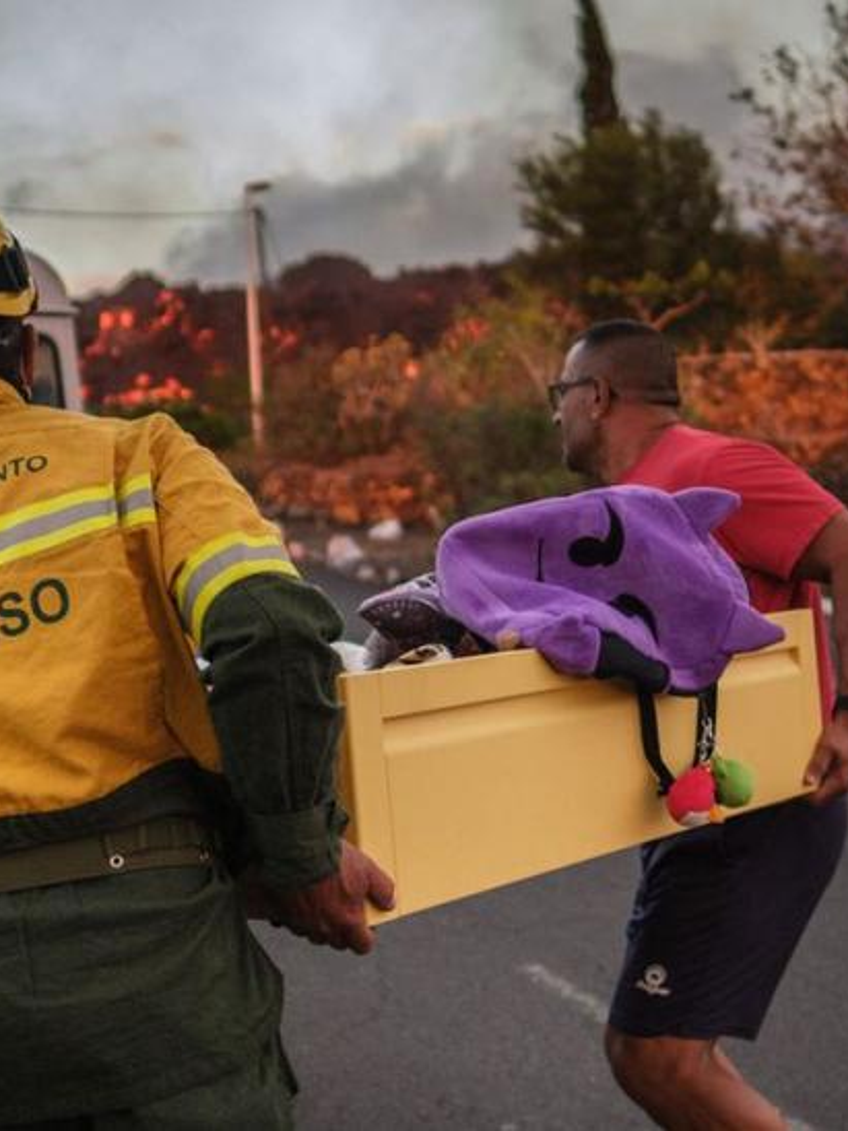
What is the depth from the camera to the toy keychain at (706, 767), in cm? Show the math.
Edges: (647, 694), (698, 826)
Physical size across the line of sight: about 20.2 cm
Apparent size = sqrt((698 - 647)^2 + (826 - 694)^2) = 142 px
Focal length: about 1660 px
Depth = focal length * physical size / apparent size = 1660 * 20.2 / 142 = 236.1 cm
